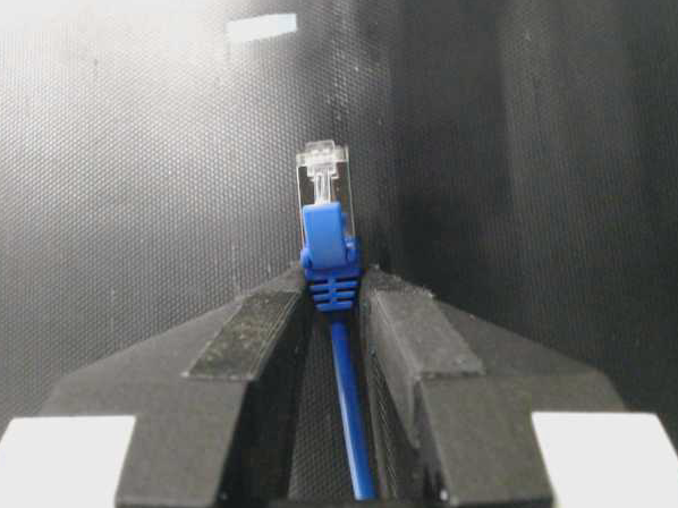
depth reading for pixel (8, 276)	18.3cm
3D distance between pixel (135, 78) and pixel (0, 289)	6.3cm
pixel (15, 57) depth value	19.5cm
